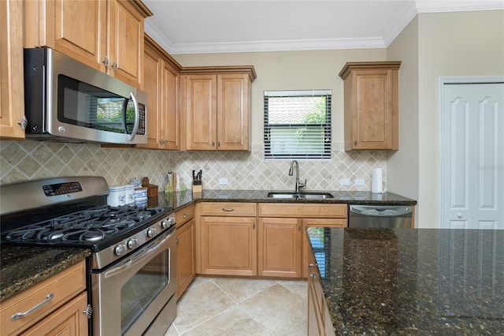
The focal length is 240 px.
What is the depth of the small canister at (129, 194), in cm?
215.0
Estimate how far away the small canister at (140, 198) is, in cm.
222.7
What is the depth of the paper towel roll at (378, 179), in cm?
287.7
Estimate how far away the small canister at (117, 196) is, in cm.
202.0
